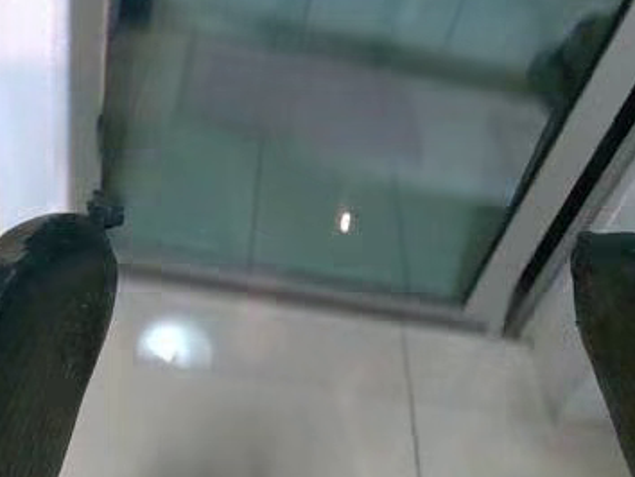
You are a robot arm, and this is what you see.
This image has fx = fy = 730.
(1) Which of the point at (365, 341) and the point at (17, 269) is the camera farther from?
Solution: My answer is the point at (365, 341).
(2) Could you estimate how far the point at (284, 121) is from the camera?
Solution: 983 mm or so.
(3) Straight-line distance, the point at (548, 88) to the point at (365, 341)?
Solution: ~431 mm
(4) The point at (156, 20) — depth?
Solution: Roughly 882 mm from the viewpoint.
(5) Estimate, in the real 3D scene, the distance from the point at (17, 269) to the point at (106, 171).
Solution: They're about 979 mm apart.
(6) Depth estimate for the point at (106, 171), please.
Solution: Estimated at 1012 mm.
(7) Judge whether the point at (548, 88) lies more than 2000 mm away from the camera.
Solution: no
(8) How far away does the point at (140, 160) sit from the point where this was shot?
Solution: It's about 1007 mm away.
